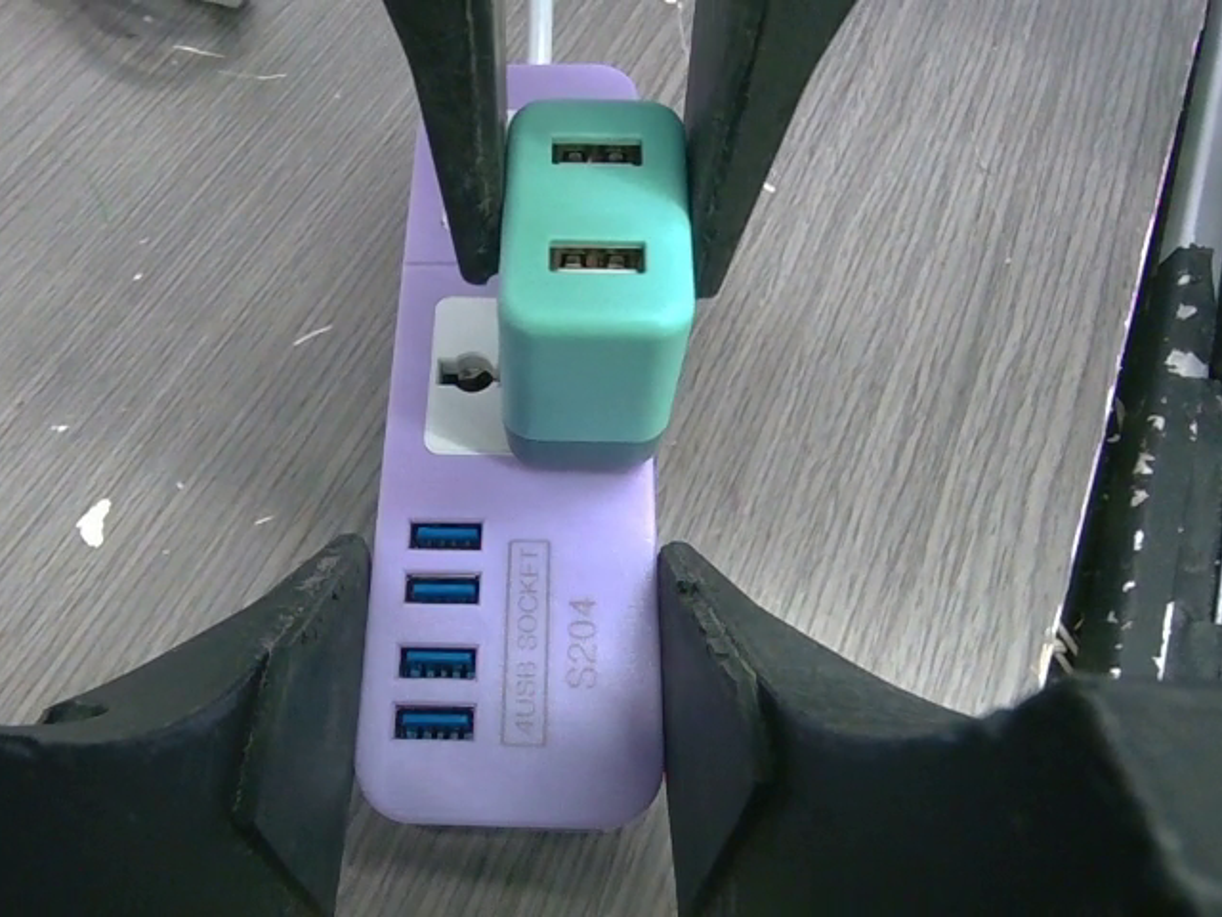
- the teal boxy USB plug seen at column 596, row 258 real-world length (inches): 2.2
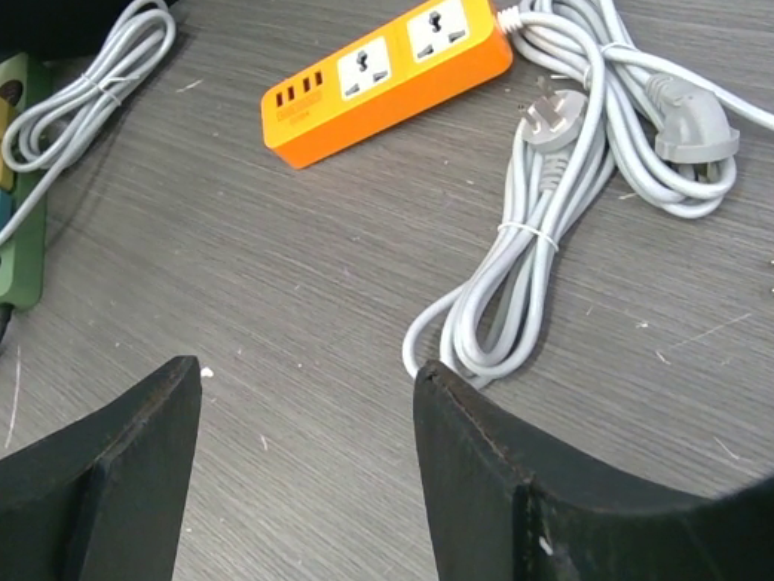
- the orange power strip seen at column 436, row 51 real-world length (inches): 6.1
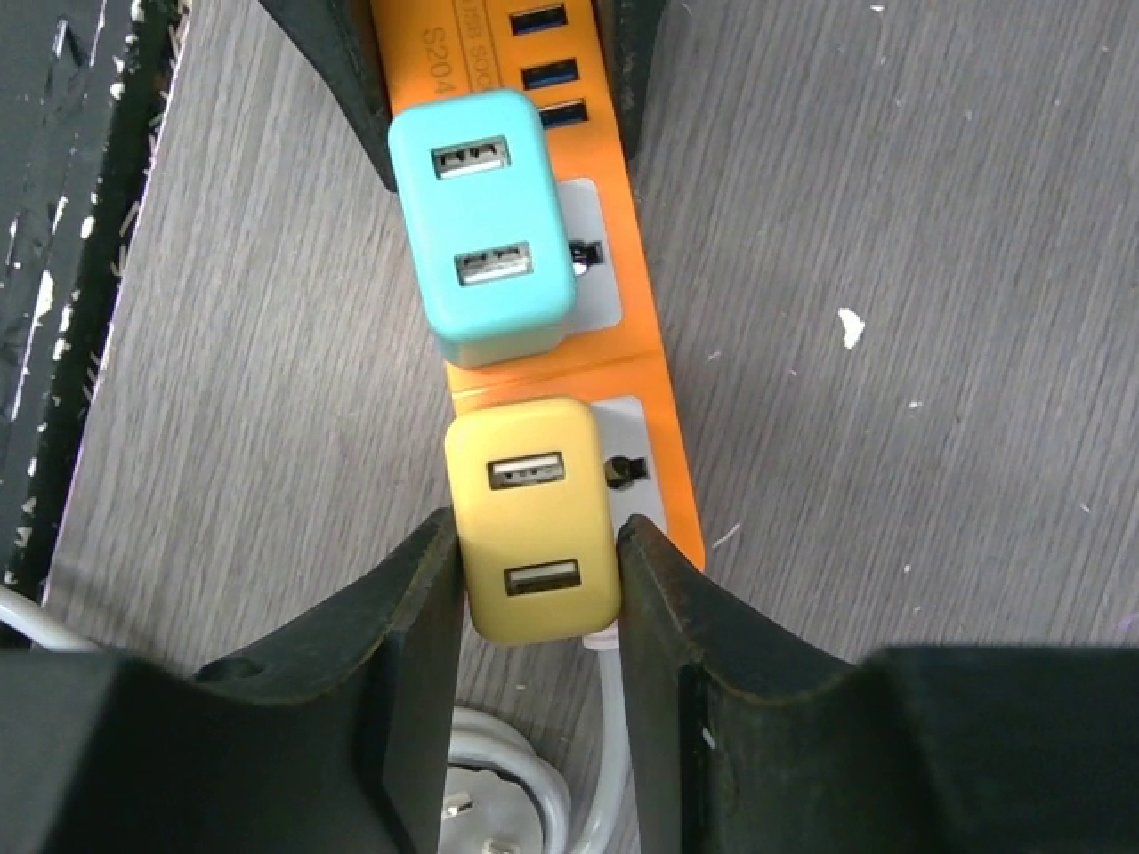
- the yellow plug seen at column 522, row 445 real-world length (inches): 1.6
